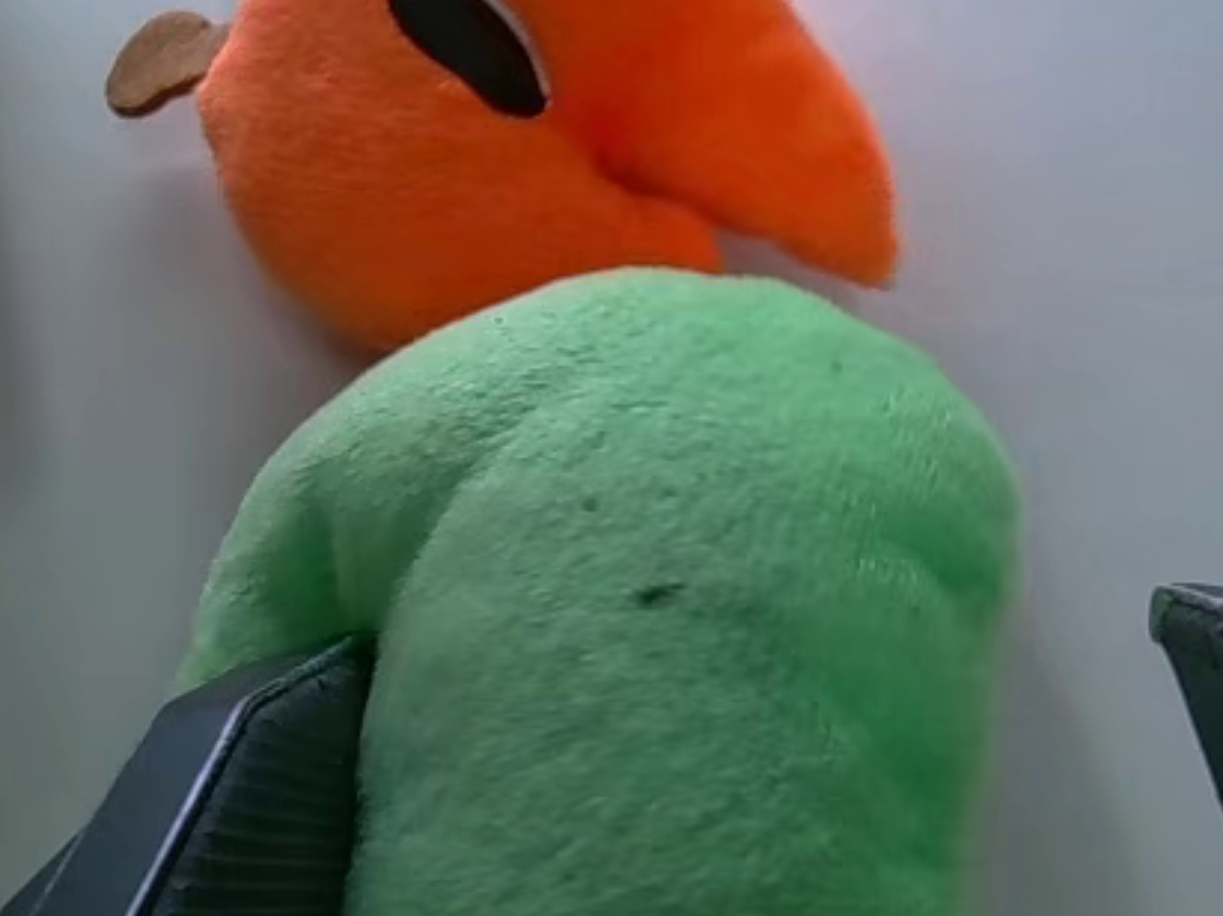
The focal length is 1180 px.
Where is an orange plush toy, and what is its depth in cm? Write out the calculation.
Pixel: (510, 69)
Opposite edges: (204, 118), (809, 37)
Size in pixels = sqrt((809 - 204)^2 + (118 - 37)^2) = 610 px
Physical size ≈ 8.2 cm
Depth = focal length * physical size / size in pixels = 1180 * 8.2 / 610 = 15.9 cm
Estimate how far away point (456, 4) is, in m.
0.150
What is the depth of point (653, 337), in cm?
10.7
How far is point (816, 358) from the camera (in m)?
0.109
